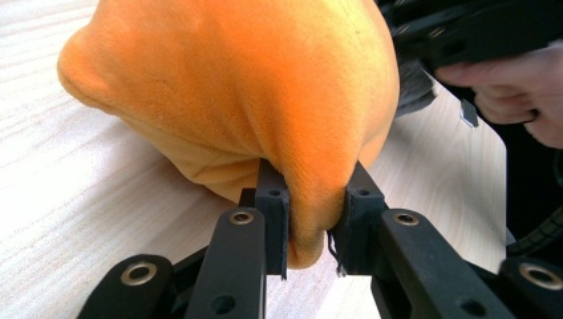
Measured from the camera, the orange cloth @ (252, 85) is 2.9 in away.
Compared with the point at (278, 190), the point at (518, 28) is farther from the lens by 2.2 in.
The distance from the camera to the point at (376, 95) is 3.3 in.
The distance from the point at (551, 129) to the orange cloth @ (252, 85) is 8.6 in.
